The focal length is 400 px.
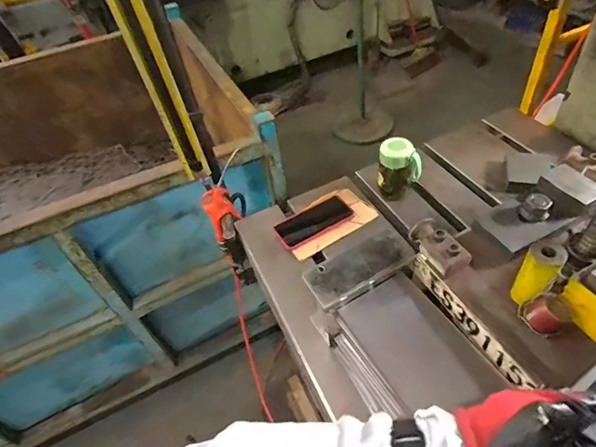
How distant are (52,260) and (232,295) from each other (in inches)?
23.91

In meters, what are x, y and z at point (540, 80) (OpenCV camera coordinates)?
(0.694, -0.409, 1.119)

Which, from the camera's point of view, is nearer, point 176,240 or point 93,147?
point 176,240

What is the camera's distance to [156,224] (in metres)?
1.170

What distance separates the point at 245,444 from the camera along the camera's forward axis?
32.1cm

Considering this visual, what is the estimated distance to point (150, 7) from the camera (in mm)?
733

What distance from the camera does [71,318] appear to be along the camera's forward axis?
48.40 inches

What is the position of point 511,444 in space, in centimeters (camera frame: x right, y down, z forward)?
(17.4, 18.0, 31.9)

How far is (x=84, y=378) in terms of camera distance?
1.467 meters

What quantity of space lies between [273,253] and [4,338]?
2.893 ft

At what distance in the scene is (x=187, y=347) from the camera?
5.220ft

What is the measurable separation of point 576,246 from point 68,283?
120.2 cm

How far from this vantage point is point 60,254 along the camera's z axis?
106.3cm

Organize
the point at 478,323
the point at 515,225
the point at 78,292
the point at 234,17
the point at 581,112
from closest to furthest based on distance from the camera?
the point at 478,323 → the point at 515,225 → the point at 581,112 → the point at 78,292 → the point at 234,17

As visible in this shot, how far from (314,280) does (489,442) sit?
336 millimetres

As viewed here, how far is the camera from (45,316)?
3.937 ft

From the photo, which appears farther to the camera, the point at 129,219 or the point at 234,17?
the point at 234,17

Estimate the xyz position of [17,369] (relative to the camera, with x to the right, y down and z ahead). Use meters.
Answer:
(-0.839, 0.438, 1.231)

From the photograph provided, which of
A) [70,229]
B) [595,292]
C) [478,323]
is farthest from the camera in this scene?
[70,229]

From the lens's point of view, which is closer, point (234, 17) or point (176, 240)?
point (176, 240)

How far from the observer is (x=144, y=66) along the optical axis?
27.15 inches

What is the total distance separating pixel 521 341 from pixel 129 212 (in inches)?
36.80

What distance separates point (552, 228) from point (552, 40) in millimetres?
735
